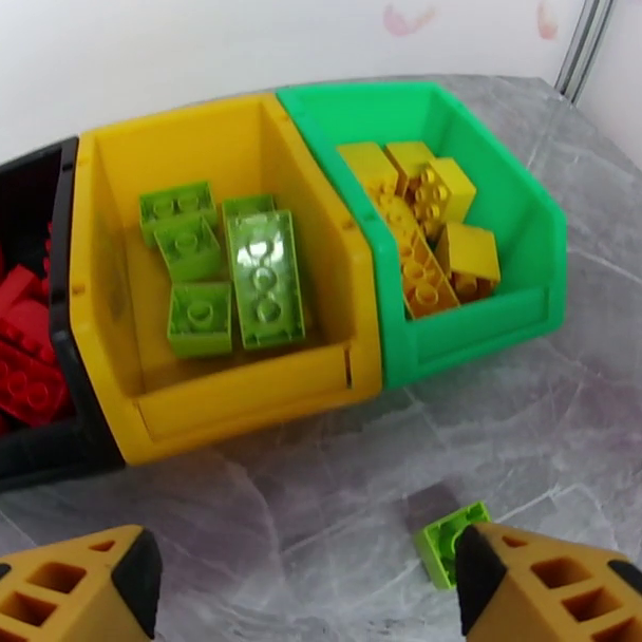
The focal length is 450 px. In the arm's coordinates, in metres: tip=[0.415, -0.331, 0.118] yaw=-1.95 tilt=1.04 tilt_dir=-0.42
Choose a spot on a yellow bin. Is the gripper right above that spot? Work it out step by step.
Yellow bin: pixel (166, 404)
Going straight down, the gripper lands at: (296, 564)
Error right in the image ≈ -0.055 m
Error up in the image ≈ 0.060 m
Image right, in the arm's axes = (cos(yaw), sin(yaw)) = (cos(-1.95), sin(-1.95)) = (-0.370, -0.929)
Image up, in the arm's axes = (-sin(yaw), cos(yaw)) = (0.929, -0.370)
Move = error right × image right + error up × image up = -0.055 × (-0.370, -0.929) + 0.060 × (0.929, -0.370) = (0.076, 0.029) m
Goal = tip + move = (0.415, -0.331) + (0.076, 0.029) = (0.491, -0.302) m
Length of the move = √(0.076² + 0.029²) = 0.081 m
Lined up (within 0.02 m)? 0.081 ≥ 0.02, so no
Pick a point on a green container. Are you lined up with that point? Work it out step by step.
Green container: pixel (380, 112)
Going straight down, the gripper lands at: (296, 564)
Error right in the image ≈ 0.050 m
Error up in the image ≈ 0.260 m
Image right, in the arm's axes = (cos(yaw), sin(yaw)) = (cos(-1.95), sin(-1.95)) = (-0.370, -0.929)
Image up, in the arm's axes = (-sin(yaw), cos(yaw)) = (0.929, -0.370)
Move = error right × image right + error up × image up = 0.050 × (-0.370, -0.929) + 0.260 × (0.929, -0.370) = (0.223, -0.143) m
Goal = tip + move = (0.415, -0.331) + (0.223, -0.143) = (0.638, -0.474) m
Length of the move = √(0.223² + (-0.143)²) = 0.265 m
Lined up (within 0.02 m)? 0.265 ≥ 0.02, so no
